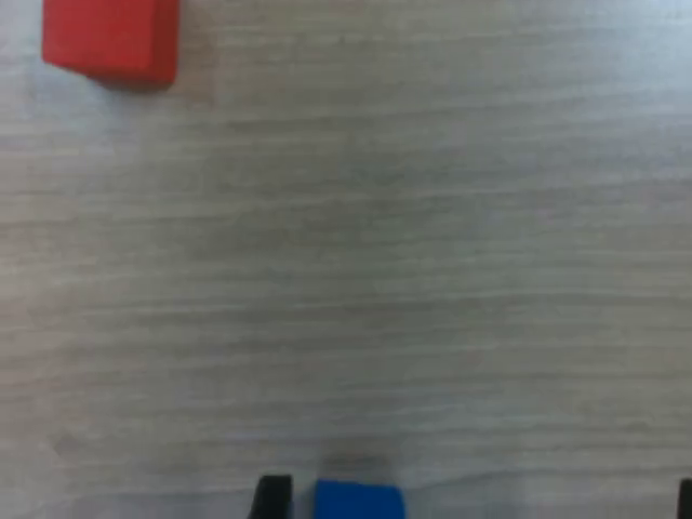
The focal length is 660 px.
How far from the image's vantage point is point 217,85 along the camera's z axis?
0.18m

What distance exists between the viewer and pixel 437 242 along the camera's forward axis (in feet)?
0.61

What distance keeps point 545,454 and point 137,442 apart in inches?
4.70

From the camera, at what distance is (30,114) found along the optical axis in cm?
18.1

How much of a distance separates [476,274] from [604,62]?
0.218ft

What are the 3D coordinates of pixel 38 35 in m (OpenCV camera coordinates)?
(-0.082, -0.060, 0.178)

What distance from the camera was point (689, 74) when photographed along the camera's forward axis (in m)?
0.18

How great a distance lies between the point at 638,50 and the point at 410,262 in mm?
83

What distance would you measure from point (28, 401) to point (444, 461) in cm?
12.2

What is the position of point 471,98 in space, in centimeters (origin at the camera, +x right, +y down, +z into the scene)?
(3.5, -4.4, 18.1)

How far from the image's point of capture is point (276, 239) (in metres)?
0.19

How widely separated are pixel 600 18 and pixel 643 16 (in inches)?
0.45

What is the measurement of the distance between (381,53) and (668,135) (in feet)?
0.27

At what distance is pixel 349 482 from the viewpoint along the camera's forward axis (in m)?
0.20

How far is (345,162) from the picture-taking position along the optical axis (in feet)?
0.60

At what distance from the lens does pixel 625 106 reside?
18.1 cm

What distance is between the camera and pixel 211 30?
17.8cm

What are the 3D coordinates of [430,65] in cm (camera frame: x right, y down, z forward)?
(2.3, -5.3, 17.9)
